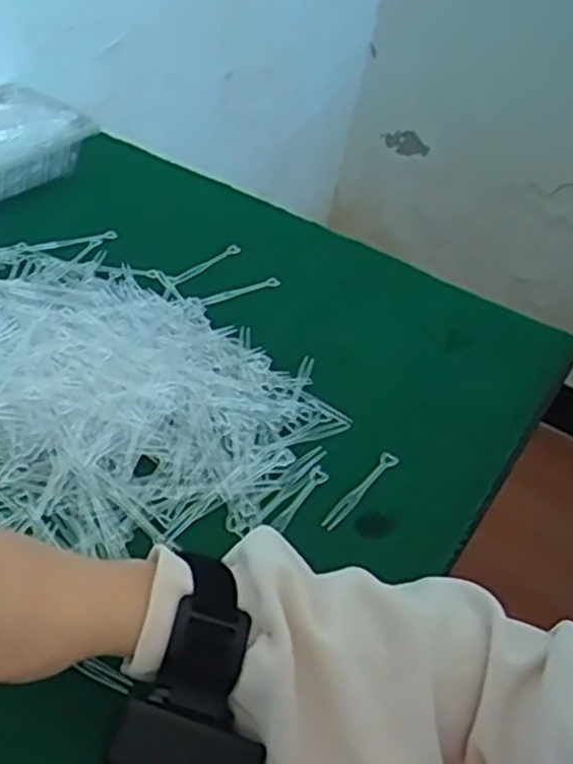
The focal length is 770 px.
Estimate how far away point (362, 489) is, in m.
0.518
